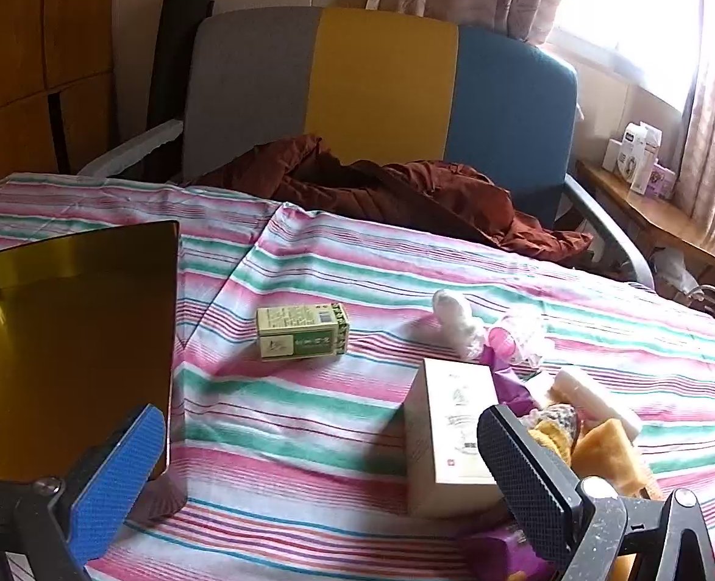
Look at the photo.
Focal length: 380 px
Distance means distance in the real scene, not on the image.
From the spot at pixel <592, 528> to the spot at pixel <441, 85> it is 1.029 meters.
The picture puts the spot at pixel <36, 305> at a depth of 0.283 meters.
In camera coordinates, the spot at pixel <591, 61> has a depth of 0.986 meters.
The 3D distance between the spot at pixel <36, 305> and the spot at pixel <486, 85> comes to 1.070 meters.
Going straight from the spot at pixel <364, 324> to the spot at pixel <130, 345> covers 0.212 meters.
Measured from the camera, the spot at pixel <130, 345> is 0.276 meters away.
